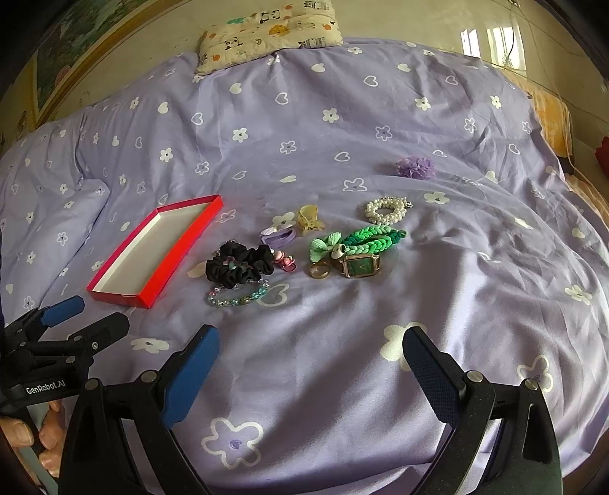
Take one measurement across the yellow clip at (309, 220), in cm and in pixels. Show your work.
Real span: about 3.5 cm
Edges: (303, 205), (313, 230)
Span in the image = sqrt((313 - 303)^2 + (230 - 205)^2) = 27 px
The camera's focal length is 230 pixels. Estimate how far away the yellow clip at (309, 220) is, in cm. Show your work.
Distance from the camera = focal length * real span / span in the image = 230 * 3.5 / 27 = 29.8 cm
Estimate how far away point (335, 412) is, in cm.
12.2
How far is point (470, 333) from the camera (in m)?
0.154
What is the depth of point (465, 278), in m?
0.181
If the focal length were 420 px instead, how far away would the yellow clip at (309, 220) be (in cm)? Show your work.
Distance from the camera = focal length * real span / span in the image = 420 * 3.5 / 27 = 54.4 cm
